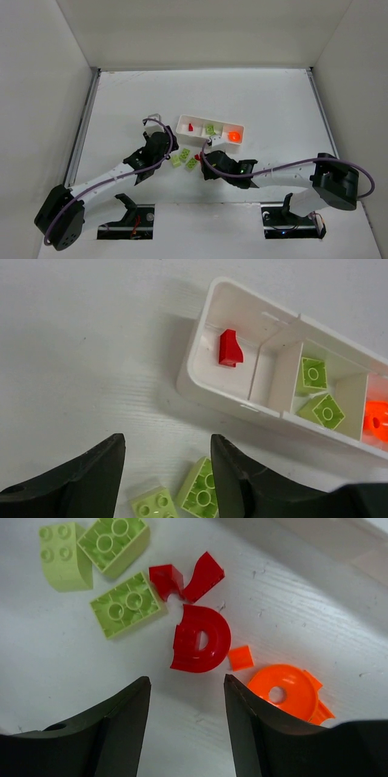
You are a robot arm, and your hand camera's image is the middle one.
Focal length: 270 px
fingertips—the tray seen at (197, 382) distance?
approximately 64 mm
